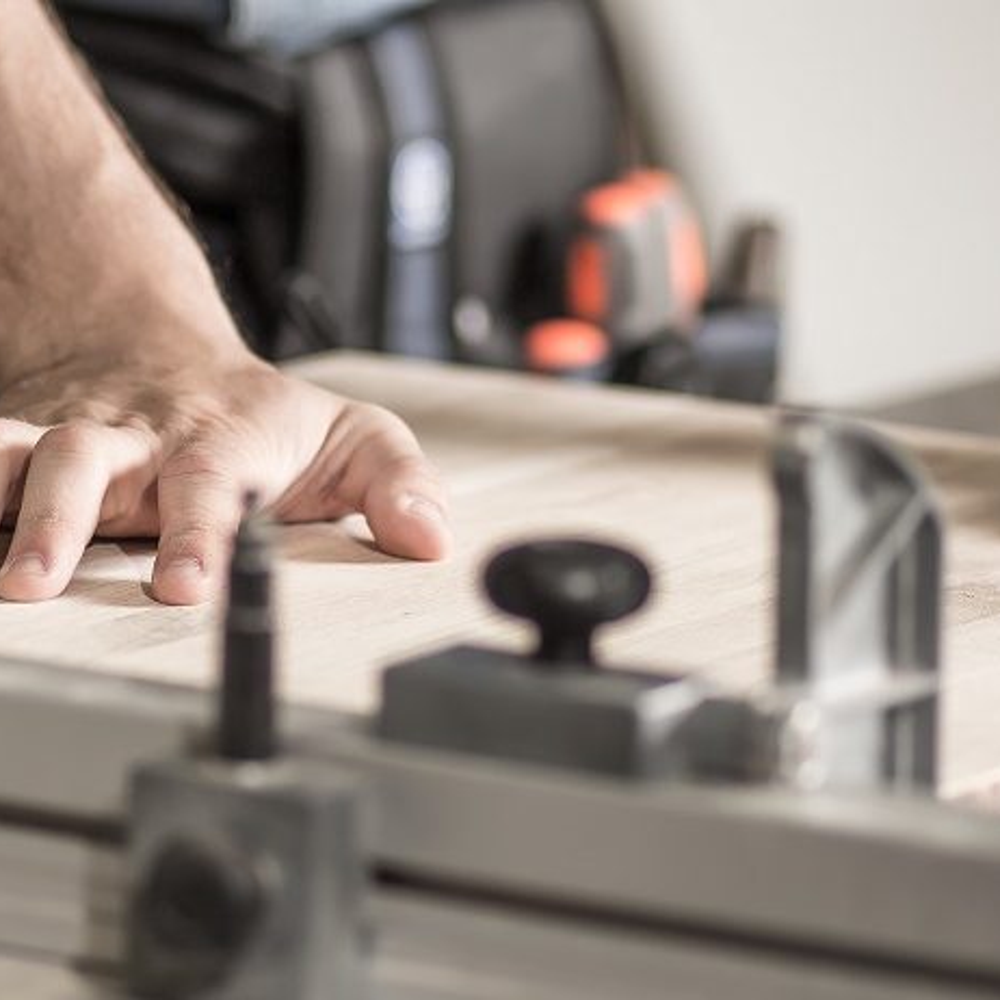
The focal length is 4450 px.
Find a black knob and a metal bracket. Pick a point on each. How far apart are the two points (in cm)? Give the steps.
Black knob: at (568, 591), depth ≈ 102.7 cm
Metal bracket: at (856, 609), depth ≈ 104.0 cm
Gap in the image plane ≈ 6.9 cm
Depth gap = 104.0 - 102.7 = 1.3 cm
Distance = sqrt(gap in the image plane^2 + depth gap^2) = sqrt(6.9^2 + 1.3^2) = 7.0 cm
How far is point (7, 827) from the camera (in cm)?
110.6
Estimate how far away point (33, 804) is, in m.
1.099
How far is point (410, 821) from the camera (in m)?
1.044
